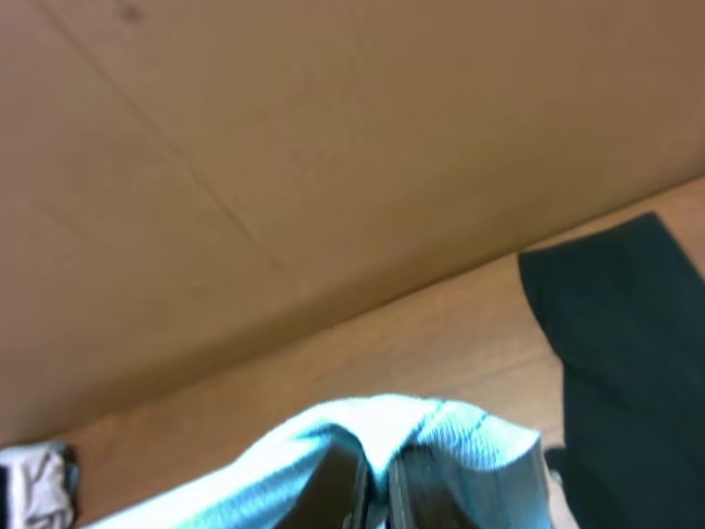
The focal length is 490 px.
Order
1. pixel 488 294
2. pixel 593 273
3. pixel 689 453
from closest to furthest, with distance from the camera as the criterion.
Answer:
pixel 689 453 < pixel 593 273 < pixel 488 294

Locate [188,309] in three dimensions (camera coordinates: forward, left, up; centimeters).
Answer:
(65.5, 21.7, -6.0)

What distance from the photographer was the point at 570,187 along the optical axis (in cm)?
63.4

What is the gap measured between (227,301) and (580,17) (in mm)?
527

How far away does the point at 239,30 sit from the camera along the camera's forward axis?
1.282ft

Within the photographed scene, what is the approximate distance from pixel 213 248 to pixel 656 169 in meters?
0.601

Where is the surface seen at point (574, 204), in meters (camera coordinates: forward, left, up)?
(0.669, -0.316, 0.085)

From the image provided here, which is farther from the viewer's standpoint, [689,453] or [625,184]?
[625,184]

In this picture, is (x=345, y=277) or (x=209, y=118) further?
(x=345, y=277)

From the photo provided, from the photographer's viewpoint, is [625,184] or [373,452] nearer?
[373,452]

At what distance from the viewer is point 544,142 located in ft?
1.840

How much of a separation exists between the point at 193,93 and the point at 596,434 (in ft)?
1.776

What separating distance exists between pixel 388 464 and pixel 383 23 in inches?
16.31

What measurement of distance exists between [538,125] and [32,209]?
535 mm

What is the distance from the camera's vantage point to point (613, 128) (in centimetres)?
56.8

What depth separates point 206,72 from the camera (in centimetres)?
41.1

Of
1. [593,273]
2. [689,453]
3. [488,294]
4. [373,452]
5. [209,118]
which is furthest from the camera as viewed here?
[488,294]

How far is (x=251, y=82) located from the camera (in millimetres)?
428

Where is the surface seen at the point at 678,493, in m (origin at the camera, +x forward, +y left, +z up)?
(0.461, -0.325, -0.229)

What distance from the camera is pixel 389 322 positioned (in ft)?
2.396

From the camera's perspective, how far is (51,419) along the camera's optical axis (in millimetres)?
806

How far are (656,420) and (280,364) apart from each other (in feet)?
1.683

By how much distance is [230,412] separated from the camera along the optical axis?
0.752 m
